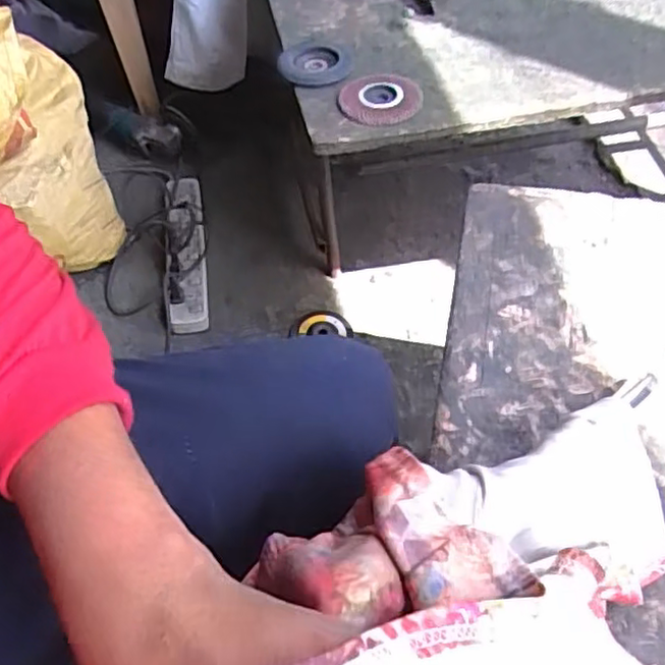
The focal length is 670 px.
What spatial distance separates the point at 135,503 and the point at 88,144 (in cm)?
106.5

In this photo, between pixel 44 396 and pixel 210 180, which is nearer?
pixel 44 396

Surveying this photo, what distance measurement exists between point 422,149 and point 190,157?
45.0 cm

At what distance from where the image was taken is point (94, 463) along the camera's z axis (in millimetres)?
254

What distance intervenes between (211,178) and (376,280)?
0.413 meters

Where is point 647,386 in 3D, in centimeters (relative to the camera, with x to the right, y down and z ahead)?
(22.9, 4.0, 49.6)

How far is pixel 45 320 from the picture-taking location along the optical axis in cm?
28.4

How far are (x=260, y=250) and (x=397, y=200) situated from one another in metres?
0.281

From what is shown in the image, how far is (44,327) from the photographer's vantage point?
0.281m

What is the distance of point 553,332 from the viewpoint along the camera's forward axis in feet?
1.815

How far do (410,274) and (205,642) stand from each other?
970mm

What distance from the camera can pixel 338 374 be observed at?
0.398 metres

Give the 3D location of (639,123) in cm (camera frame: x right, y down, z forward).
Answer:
(55.6, -37.9, 124.4)

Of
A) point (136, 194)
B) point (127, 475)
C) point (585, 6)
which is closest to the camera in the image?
point (127, 475)

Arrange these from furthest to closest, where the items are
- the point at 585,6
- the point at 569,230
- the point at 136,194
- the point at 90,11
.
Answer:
the point at 90,11, the point at 136,194, the point at 585,6, the point at 569,230

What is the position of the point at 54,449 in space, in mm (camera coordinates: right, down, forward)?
(-107, 45, 254)

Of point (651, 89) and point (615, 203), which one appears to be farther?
point (651, 89)

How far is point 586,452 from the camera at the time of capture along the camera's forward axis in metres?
0.413

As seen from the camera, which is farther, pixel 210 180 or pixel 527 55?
pixel 210 180

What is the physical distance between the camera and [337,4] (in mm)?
945

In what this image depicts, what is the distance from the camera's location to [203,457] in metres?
0.362

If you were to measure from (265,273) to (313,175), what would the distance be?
7.92 inches

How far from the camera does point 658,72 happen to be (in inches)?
30.59
